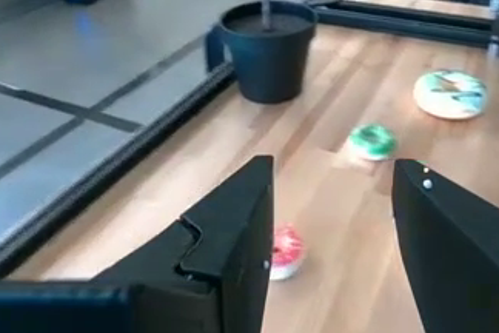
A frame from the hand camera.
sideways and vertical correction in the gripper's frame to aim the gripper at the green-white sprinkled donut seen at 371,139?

You'd move 6.8 centimeters to the right and 17.1 centimeters down.

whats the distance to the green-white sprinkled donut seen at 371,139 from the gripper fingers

Distance from the fingertips to the green-white sprinkled donut seen at 371,139: 43.7 centimeters.

